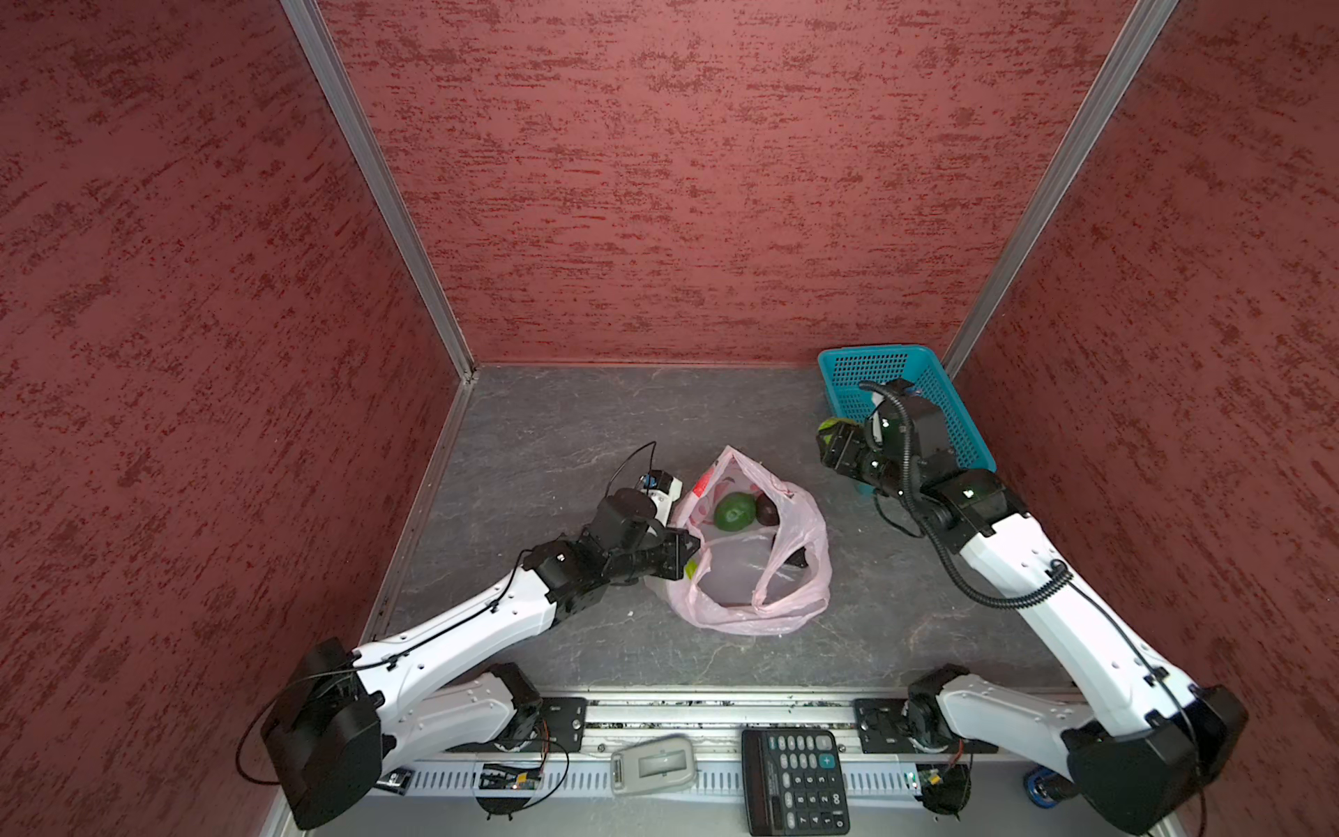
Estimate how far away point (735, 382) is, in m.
1.22
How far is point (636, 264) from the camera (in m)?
1.04
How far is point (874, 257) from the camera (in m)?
1.04
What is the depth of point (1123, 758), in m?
0.41
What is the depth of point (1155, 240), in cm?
73.2
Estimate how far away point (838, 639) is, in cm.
84.1
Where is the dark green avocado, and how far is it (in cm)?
(734, 511), 92.7 cm
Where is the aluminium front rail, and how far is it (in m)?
(715, 724), 0.768 m
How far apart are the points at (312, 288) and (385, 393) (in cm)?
23.9
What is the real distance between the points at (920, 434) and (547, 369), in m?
0.92
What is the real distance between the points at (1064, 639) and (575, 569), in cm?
48.2
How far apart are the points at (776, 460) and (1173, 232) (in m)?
0.70
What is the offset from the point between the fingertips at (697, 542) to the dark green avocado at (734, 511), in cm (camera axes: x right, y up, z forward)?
7.1, 2.0, 14.3
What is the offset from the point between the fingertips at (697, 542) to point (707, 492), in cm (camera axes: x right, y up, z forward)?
1.4, 8.1, -1.9
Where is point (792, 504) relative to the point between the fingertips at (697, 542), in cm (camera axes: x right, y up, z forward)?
14.9, 5.7, 0.6
